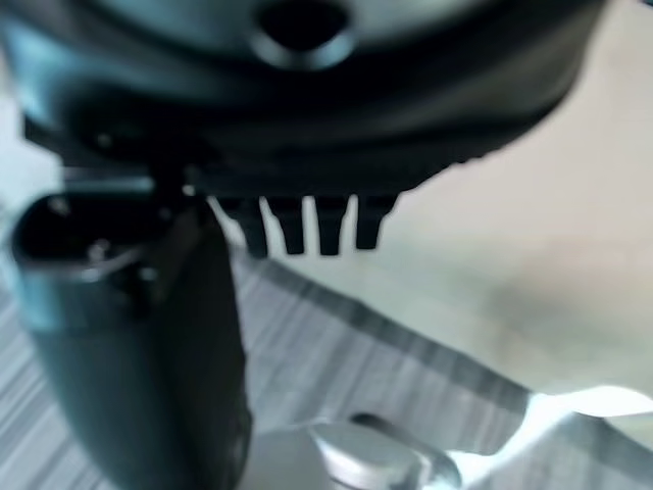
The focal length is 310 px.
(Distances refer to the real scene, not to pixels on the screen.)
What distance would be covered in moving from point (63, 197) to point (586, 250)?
0.316 meters

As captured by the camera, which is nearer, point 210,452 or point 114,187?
point 114,187

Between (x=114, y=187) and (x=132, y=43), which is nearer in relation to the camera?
(x=132, y=43)

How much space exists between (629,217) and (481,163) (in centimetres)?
11.5

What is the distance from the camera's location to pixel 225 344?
0.321 ft

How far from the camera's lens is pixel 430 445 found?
1.854 ft

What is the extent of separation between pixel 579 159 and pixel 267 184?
0.297m

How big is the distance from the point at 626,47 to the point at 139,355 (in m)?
0.423

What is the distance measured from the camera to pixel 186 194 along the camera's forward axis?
0.244ft

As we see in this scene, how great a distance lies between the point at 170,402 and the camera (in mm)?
79

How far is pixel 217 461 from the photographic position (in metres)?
0.102

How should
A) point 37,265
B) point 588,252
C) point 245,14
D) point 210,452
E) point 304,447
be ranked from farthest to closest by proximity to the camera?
point 588,252 → point 304,447 → point 210,452 → point 37,265 → point 245,14

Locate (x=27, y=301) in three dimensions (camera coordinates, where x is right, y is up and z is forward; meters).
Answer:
(-0.060, -0.009, 0.061)

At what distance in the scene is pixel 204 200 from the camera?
0.262 ft

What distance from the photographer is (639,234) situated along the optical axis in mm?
227

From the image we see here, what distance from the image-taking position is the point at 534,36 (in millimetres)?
48

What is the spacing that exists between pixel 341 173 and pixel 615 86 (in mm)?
364

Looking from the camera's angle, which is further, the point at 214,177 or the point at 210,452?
the point at 210,452

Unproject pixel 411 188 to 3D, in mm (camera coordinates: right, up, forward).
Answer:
(21, 17, 75)

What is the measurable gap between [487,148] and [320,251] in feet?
0.245

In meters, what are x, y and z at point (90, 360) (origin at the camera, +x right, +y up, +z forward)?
(-0.051, -0.023, 0.067)

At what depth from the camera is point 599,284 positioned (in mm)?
254

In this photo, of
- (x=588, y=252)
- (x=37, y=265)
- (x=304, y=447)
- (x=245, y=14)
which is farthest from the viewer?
(x=588, y=252)
